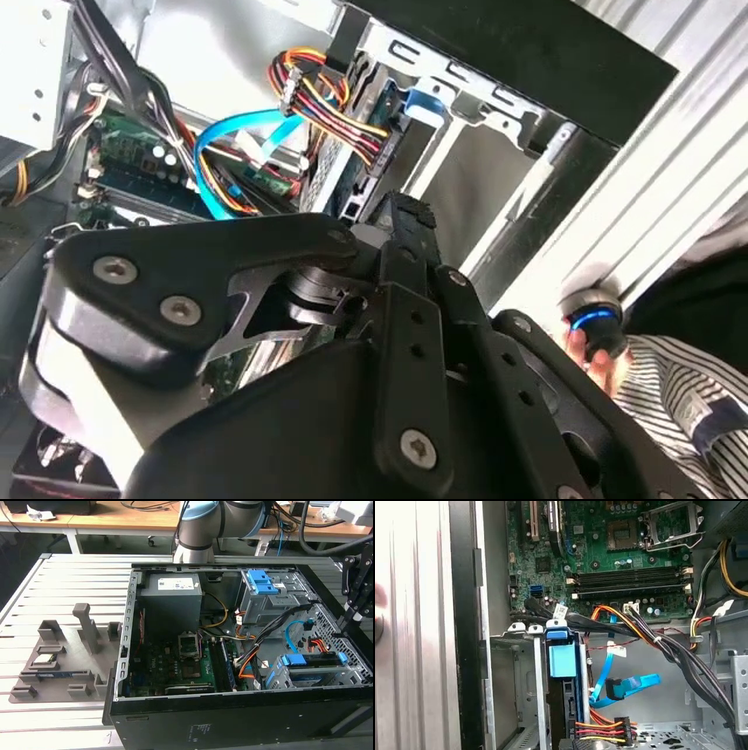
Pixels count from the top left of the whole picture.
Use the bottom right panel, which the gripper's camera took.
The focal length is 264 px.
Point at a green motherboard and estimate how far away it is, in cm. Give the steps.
Position in the image: (611, 548)
Edges: (508, 555), (690, 555)
Span in the image = 690 - 508 = 182 px
Real span ≈ 24.5 cm
Depth = focal length · real span / span in the image = 264 · 24.5 / 182 = 35.5 cm
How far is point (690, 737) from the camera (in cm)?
30.3
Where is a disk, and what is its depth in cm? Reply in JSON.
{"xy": [563, 710], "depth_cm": 22.5}
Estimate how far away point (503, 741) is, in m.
0.29
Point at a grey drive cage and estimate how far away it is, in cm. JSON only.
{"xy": [519, 687], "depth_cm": 38.3}
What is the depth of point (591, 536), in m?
0.36
